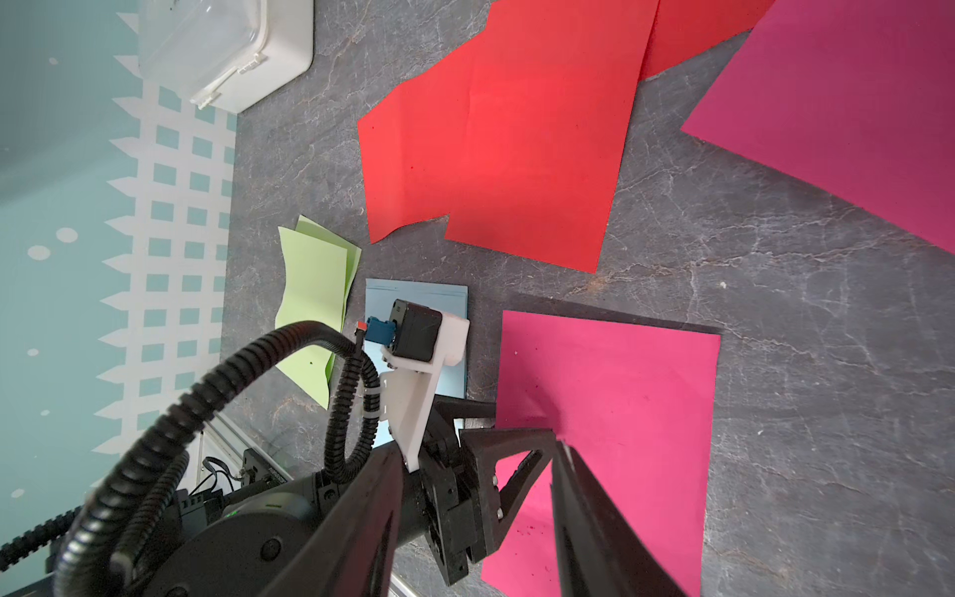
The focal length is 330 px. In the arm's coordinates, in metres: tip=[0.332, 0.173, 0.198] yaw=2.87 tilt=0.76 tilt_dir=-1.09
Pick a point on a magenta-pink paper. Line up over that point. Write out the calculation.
Magenta-pink paper: at (618, 384)
Going straight down, the gripper lands at: (608, 377)
Error right in the image ≈ 0.007 m
Error up in the image ≈ -0.004 m
Image right, in the arm's axes = (cos(yaw), sin(yaw)) = (cos(2.87), sin(2.87)) = (-0.963, 0.268)
Image up, in the arm's axes = (-sin(yaw), cos(yaw)) = (-0.268, -0.963)
Move = error right · image right + error up · image up = 0.007 · (-0.963, 0.268) + (-0.004) · (-0.268, -0.963) = (-0.006, 0.006) m
Goal = tip + move = (0.332, 0.173) + (-0.006, 0.006) = (0.326, 0.179) m
Distance to move = √((-0.006)² + 0.006²) = 0.008 m
Already lined up (within 0.02 m)? 0.008 < 0.02, so yes
